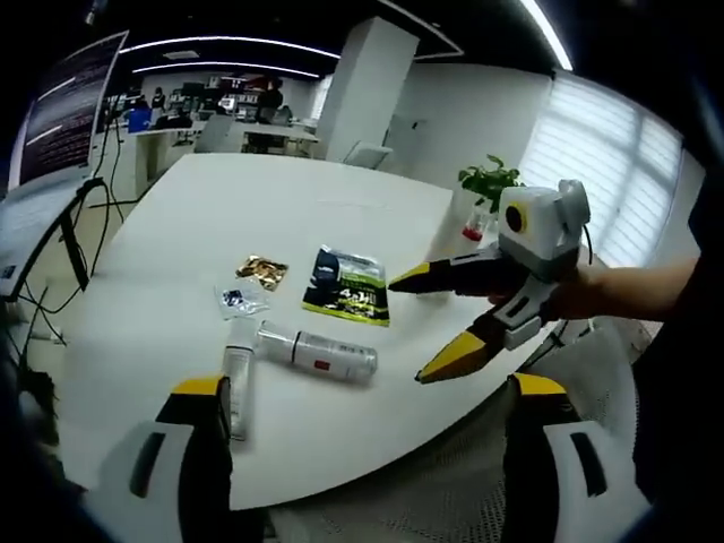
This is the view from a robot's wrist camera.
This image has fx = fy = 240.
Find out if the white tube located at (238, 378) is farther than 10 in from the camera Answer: no
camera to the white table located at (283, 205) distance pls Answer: 21.3 in
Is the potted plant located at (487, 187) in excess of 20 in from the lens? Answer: yes
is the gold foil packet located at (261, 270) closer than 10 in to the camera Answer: no
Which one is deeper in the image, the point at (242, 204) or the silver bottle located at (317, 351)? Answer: the point at (242, 204)
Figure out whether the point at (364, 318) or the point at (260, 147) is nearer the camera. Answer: the point at (364, 318)
